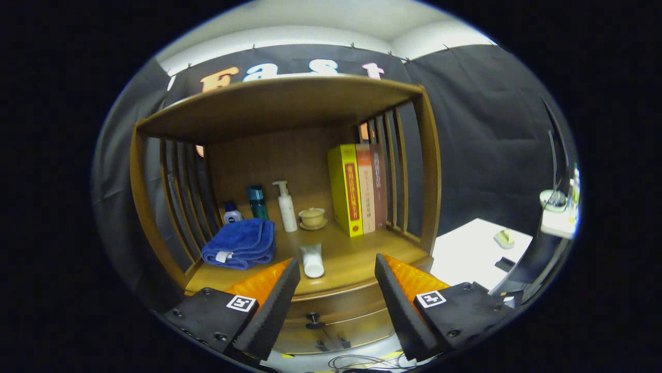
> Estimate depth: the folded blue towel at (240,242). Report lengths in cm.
42.7
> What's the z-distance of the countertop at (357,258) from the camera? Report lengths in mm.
413
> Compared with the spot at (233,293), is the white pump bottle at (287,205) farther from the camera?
Yes.
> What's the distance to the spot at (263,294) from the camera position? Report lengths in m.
0.081
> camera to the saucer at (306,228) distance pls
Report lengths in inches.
24.0
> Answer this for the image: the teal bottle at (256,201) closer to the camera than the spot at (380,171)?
No.
